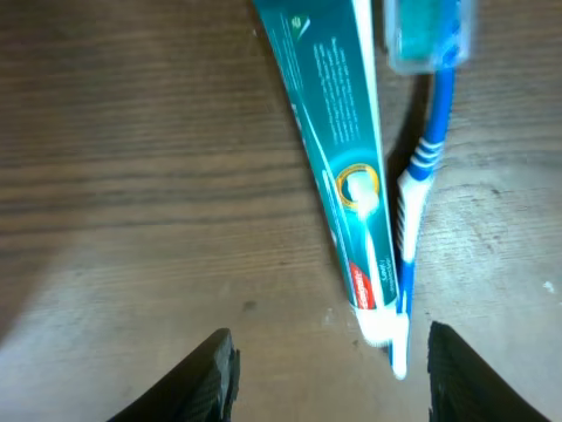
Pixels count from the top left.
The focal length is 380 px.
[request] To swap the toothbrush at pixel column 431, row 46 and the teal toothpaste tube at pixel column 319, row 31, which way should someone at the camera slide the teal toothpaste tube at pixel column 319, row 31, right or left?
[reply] right
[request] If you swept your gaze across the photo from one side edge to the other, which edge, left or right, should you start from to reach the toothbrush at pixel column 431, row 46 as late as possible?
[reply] left
